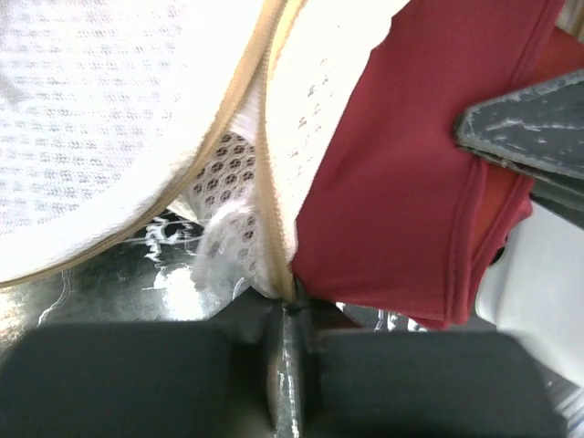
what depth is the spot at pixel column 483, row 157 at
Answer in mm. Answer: Depth: 119 millimeters.
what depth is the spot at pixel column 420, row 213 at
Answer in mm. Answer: Depth: 120 millimeters.
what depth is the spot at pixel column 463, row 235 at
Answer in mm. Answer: Depth: 118 millimeters.
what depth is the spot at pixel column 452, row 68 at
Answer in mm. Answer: Depth: 128 millimeters.
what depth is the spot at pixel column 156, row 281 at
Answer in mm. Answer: Depth: 175 millimeters.
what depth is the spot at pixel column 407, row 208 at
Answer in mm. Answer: Depth: 121 millimeters.
